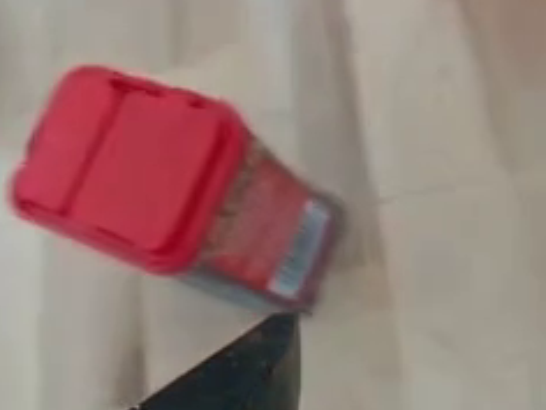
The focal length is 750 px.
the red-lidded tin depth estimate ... 19 centimeters
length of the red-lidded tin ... 9 centimeters
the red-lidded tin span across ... 5 centimeters
